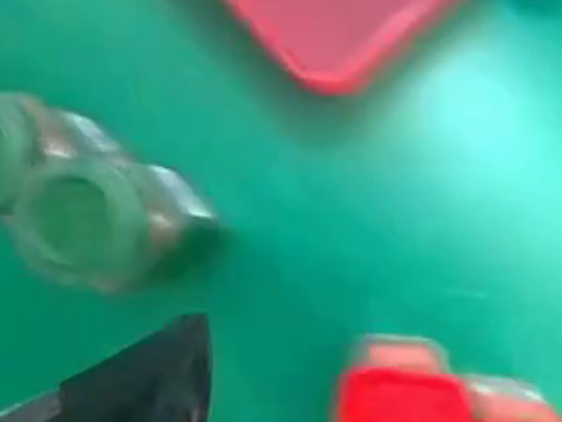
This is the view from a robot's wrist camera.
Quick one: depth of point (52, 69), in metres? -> 0.325 metres
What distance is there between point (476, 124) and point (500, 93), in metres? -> 0.019 metres
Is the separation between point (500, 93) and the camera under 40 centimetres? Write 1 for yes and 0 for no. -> 1
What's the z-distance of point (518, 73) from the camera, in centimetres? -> 28.8 centimetres
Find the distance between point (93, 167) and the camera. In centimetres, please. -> 20.5 centimetres
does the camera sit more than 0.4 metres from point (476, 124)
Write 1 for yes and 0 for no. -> 0
